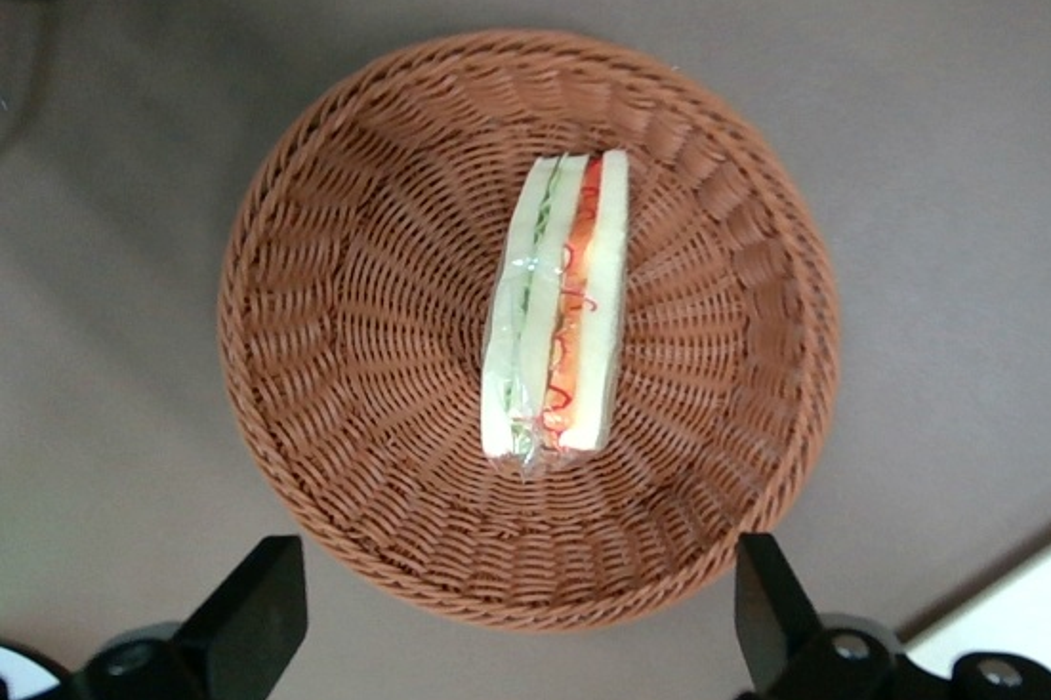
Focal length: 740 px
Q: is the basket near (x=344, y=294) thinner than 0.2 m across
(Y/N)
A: N
